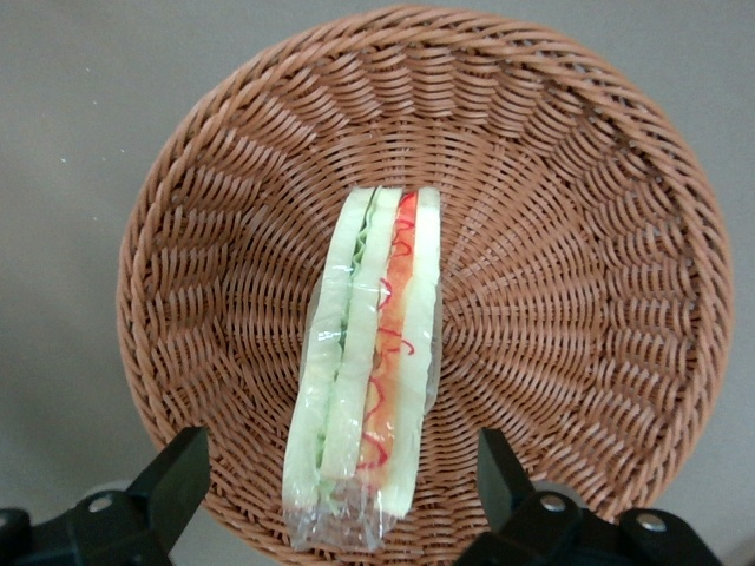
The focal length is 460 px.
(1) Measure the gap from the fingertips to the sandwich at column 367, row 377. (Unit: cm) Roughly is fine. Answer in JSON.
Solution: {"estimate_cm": 2}
